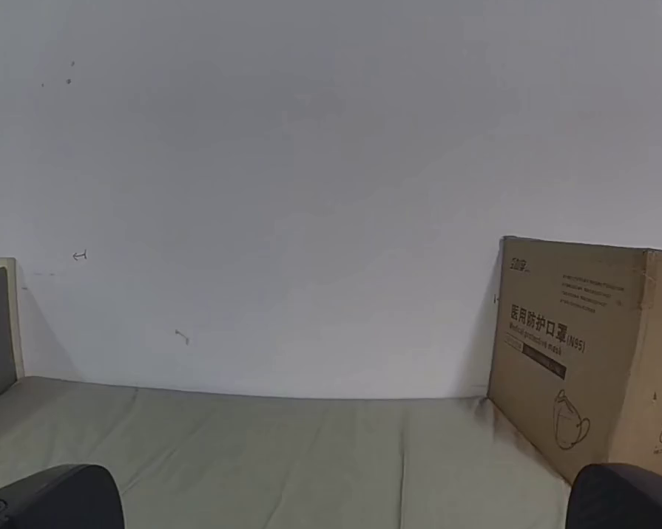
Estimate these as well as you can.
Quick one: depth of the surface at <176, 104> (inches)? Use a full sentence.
The range from the camera to the surface at <176, 104> is 43.7 inches.
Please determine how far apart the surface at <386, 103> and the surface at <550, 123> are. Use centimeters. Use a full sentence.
A straight line from the surface at <386, 103> to the surface at <550, 123> would be 52.7 centimeters long.
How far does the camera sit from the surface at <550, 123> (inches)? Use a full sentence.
The estimated depth of the surface at <550, 123> from the camera is 45.4 inches.
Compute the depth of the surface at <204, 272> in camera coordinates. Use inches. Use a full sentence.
From the viewpoint of this photo, the surface at <204, 272> is 45.3 inches away.
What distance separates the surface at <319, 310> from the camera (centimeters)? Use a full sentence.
The camera sees the surface at <319, 310> at a depth of 117.5 centimeters.
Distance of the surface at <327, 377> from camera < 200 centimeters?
Yes
